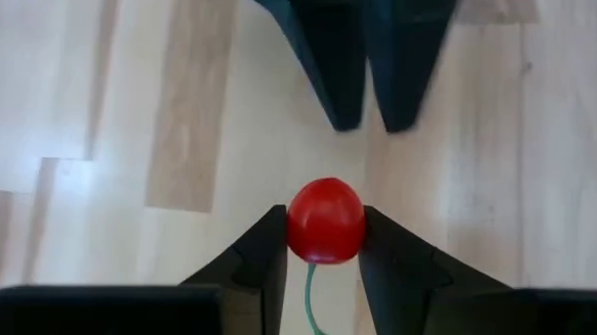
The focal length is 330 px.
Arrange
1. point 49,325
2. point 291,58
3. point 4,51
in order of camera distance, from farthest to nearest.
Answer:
point 4,51
point 291,58
point 49,325

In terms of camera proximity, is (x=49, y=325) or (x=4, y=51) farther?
(x=4, y=51)

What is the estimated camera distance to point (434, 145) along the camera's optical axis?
0.174 meters

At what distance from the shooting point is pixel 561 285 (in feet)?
0.512

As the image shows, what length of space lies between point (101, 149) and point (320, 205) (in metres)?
0.187

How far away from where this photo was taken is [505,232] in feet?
0.535

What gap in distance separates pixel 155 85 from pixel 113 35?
0.174 feet

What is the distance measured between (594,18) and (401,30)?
14.2cm

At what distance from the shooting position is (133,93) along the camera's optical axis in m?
0.216

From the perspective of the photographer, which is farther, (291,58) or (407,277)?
(291,58)

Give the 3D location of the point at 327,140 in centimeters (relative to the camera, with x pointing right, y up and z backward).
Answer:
(1.6, 1.5, -18.6)

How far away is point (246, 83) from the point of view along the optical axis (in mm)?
200

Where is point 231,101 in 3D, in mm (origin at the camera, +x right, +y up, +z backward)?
(-41, 40, -201)

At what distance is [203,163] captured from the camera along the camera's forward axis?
20.0cm

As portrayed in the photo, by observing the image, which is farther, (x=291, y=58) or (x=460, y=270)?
(x=291, y=58)

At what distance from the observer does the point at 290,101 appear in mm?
193

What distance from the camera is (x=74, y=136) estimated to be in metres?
0.222

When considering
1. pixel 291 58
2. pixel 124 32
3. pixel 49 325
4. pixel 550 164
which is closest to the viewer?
pixel 49 325

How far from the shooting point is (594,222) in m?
0.156

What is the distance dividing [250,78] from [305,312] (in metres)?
0.138

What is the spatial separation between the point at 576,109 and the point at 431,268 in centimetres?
15.4

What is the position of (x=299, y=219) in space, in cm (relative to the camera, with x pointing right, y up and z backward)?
(0.0, -1.4, -9.2)

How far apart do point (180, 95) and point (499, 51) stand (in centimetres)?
18.5
